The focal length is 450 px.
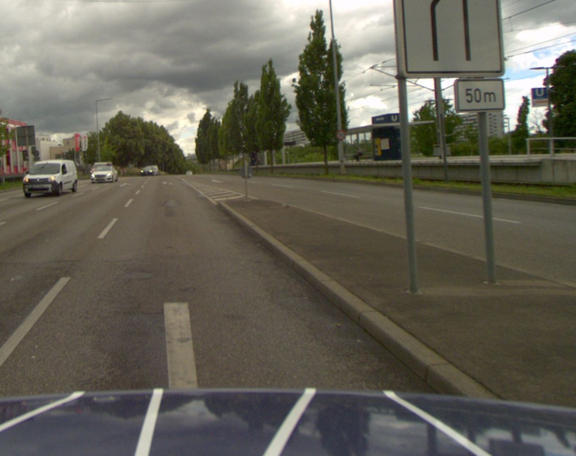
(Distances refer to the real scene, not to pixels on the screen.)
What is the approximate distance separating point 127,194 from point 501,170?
59.5 ft

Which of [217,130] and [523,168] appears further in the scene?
[217,130]

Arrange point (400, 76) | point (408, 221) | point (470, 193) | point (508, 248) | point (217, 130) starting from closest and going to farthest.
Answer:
1. point (400, 76)
2. point (508, 248)
3. point (408, 221)
4. point (470, 193)
5. point (217, 130)

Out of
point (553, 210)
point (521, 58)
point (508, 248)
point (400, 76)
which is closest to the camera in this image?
point (400, 76)

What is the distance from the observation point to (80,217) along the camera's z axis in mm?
12258

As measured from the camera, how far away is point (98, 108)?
58.6 m

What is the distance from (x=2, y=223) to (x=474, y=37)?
11702 mm

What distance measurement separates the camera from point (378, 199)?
1610 cm

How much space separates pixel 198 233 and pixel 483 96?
6.02 m

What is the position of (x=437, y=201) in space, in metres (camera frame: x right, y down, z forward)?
(4.28, -0.92, 15.74)

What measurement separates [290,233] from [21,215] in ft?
30.1

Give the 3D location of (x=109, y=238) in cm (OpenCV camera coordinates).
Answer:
(-373, 29, 898)

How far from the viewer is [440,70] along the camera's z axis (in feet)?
15.5

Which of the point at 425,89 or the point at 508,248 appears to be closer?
the point at 425,89

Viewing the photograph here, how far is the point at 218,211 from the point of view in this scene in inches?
521

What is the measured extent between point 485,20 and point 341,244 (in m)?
3.90

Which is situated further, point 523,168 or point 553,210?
point 523,168

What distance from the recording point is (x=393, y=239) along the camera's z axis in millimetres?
8577

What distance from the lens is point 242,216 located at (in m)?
11.2

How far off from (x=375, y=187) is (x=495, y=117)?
16113 mm

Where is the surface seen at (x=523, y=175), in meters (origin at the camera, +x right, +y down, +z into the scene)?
(10.18, -2.60, 24.32)

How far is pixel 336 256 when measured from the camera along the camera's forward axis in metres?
7.03

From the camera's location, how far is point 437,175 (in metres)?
29.8
